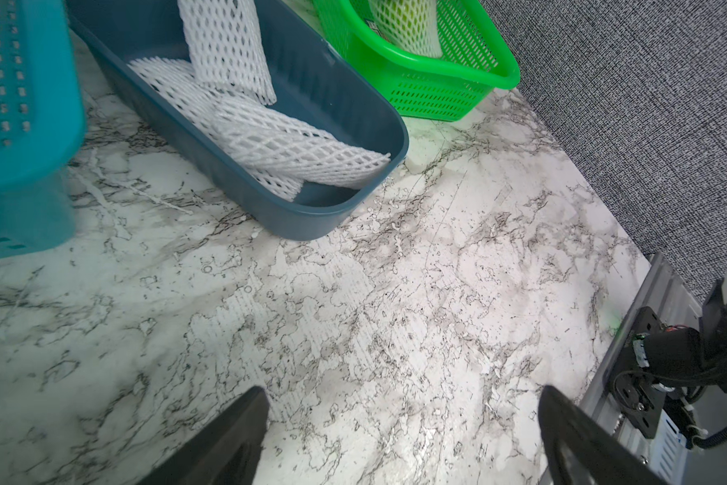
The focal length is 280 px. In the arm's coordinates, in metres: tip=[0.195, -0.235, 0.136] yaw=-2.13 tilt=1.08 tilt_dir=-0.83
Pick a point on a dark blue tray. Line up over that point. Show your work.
Dark blue tray: pixel (129, 25)
Where the gripper would land: (317, 410)
Offset right in the picture ≈ -0.190 m
Offset up in the picture ≈ 0.245 m
Picture right, in the arm's axes = (cos(yaw), sin(yaw)) = (cos(-2.13), sin(-2.13)) = (-0.531, -0.848)
Picture up, in the arm's axes = (-sin(yaw), cos(yaw)) = (0.848, -0.531)
Move = offset right × picture right + offset up × picture up = -0.190 × (-0.531, -0.848) + 0.245 × (0.848, -0.531) = (0.309, 0.031) m
Target = tip + move = (0.195, -0.235) + (0.309, 0.031) = (0.504, -0.204) m
Length of the move = √(0.309² + 0.031²) = 0.311 m
Lined up already (within 0.02 m)? 0.311 ≥ 0.02, so no
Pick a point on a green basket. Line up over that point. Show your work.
Green basket: pixel (433, 88)
Where the gripper would land: (317, 410)
Offset right in the picture ≈ 0.078 m
Offset up in the picture ≈ 0.309 m
Picture right, in the arm's axes = (cos(yaw), sin(yaw)) = (cos(-2.13), sin(-2.13)) = (-0.531, -0.848)
Picture up, in the arm's axes = (-sin(yaw), cos(yaw)) = (0.848, -0.531)
Move = offset right × picture right + offset up × picture up = 0.078 × (-0.531, -0.848) + 0.309 × (0.848, -0.531) = (0.221, -0.230) m
Target = tip + move = (0.195, -0.235) + (0.221, -0.230) = (0.416, -0.465) m
Length of the move = √(0.221² + (-0.230)²) = 0.319 m
Lined up already (within 0.02 m)? 0.319 ≥ 0.02, so no
